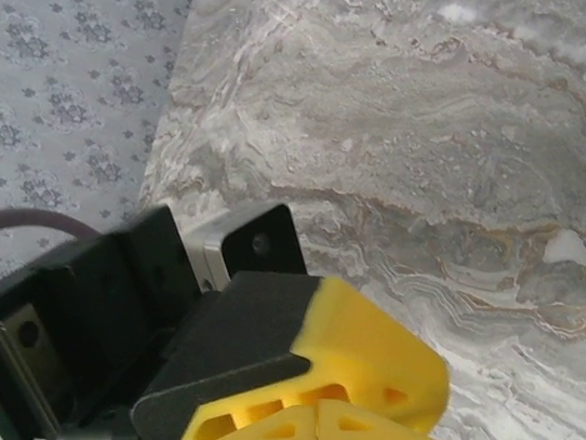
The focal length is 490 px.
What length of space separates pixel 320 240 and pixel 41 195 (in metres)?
0.43

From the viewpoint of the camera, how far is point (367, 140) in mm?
353

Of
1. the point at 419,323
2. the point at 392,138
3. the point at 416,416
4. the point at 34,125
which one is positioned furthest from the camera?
the point at 34,125

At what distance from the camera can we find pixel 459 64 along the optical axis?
0.31 meters

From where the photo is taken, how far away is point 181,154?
57.4cm

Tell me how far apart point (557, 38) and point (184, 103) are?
1.460ft

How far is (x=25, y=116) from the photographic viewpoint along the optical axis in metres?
0.61

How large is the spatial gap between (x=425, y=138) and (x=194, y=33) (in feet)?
1.44

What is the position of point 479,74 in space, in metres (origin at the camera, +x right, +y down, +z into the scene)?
(0.114, -0.089, 0.297)

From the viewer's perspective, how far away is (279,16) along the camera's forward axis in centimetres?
49.7

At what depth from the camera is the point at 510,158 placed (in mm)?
266

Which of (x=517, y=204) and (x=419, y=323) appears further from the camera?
(x=419, y=323)

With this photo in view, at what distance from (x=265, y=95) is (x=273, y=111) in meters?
0.03

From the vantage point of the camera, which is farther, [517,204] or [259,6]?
[259,6]

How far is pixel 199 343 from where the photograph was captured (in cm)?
11.3

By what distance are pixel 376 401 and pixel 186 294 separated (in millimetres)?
72

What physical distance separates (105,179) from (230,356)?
62.5 centimetres

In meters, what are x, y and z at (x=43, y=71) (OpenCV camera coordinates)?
(-0.312, -0.185, 0.627)

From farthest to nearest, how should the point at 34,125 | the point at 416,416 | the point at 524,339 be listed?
1. the point at 34,125
2. the point at 524,339
3. the point at 416,416

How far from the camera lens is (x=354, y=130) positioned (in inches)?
14.43

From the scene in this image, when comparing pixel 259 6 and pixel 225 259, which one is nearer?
pixel 225 259

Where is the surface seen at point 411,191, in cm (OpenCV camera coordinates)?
(7.6, -1.8, 31.1)

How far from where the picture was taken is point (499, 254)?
0.26m
